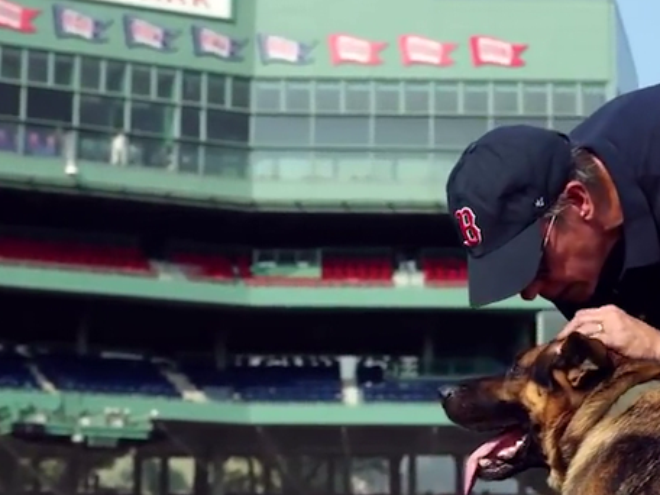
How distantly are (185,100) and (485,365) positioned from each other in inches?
379

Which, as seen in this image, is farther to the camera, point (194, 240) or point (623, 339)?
point (194, 240)

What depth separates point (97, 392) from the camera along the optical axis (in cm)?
3423

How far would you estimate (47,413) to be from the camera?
33289 mm

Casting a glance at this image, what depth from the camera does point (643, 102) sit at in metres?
3.61

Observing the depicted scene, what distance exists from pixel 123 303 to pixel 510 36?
11438 millimetres

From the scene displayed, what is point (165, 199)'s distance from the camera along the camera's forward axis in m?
36.0

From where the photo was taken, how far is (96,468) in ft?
117

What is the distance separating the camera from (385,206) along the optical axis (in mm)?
36790

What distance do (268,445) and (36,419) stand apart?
6036mm

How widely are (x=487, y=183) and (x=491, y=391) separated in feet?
2.01

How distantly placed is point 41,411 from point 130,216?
603 cm

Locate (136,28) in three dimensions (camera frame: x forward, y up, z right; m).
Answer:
(37.00, 5.23, -4.60)

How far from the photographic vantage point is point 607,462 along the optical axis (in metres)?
3.38

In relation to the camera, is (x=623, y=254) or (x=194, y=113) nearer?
(x=623, y=254)

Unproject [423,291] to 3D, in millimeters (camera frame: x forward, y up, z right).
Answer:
(36394, -1045, 2207)

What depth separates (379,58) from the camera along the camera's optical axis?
124ft

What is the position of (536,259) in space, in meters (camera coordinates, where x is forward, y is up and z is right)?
(3.36, -0.03, 0.45)

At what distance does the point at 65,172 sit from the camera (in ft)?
116

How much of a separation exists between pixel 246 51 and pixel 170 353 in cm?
773

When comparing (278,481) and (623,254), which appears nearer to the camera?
(623,254)
